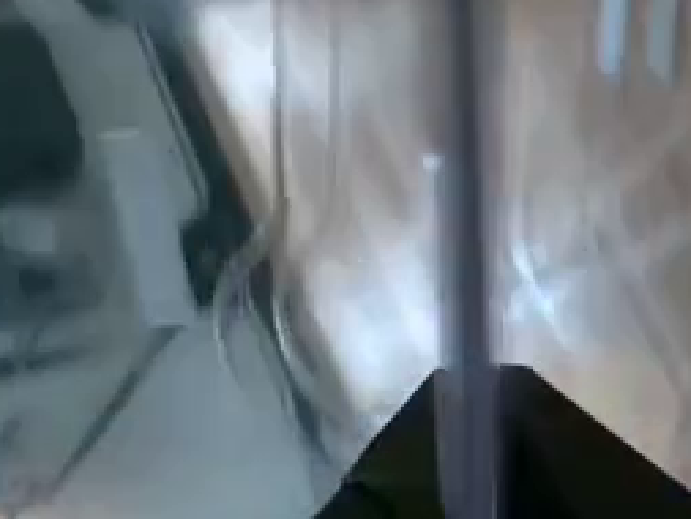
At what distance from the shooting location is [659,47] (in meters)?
0.293

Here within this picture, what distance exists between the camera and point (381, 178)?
17.08 inches

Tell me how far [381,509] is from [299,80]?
41.7 cm

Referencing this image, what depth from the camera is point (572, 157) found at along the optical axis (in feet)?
1.098

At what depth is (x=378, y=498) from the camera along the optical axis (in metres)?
0.070

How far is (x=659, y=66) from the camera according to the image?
0.966ft

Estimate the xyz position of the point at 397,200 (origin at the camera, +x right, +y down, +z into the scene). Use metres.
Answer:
(0.026, -0.028, 0.427)

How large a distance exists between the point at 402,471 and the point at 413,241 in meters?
0.350

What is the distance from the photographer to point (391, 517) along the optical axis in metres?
0.067

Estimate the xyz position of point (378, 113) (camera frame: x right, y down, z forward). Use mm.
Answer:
(17, -70, 427)

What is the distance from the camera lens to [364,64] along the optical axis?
429mm

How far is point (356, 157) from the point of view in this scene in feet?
1.465

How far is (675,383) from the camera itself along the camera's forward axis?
311 mm

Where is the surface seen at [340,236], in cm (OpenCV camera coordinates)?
(-0.2, -1.2, 47.2)
